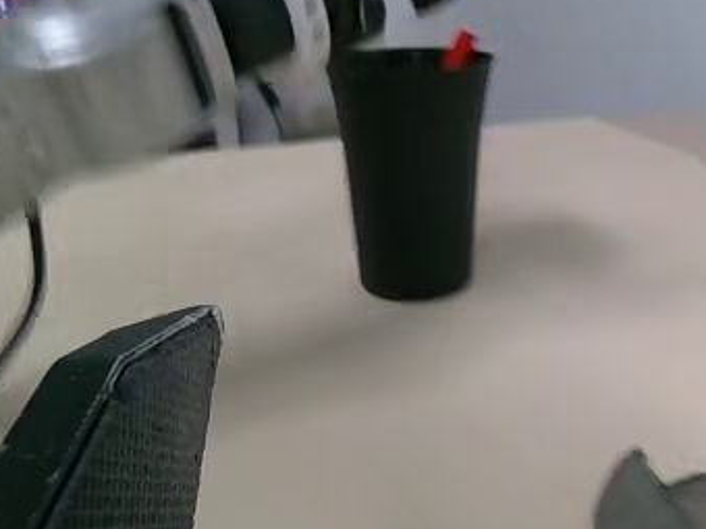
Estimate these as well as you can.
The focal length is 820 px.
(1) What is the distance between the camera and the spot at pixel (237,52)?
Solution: Roughly 29.2 cm.
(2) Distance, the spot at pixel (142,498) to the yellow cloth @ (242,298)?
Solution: Yellow cloth not found.
